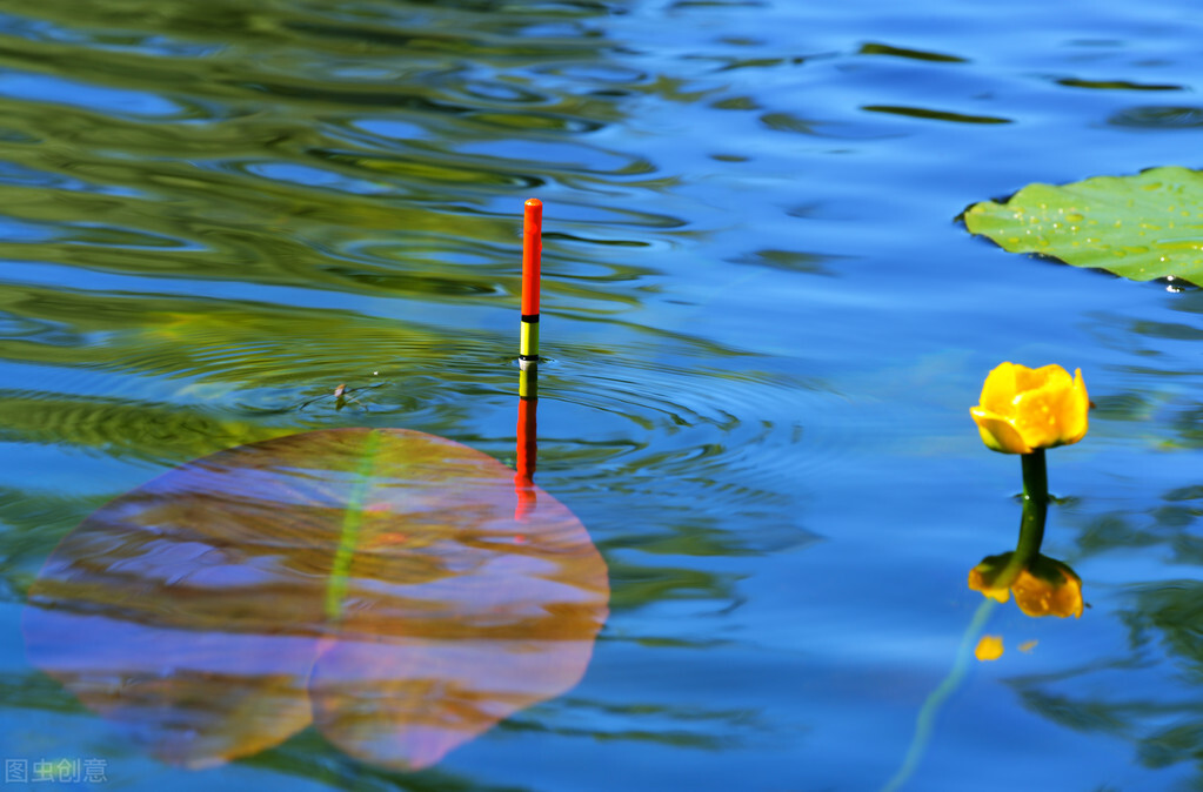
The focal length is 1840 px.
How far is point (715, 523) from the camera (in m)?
0.646
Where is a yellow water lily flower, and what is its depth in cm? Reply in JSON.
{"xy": [1031, 409], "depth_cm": 59.6}
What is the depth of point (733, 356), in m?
0.787
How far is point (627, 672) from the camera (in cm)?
56.7
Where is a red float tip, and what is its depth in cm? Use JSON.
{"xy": [532, 256], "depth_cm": 69.2}
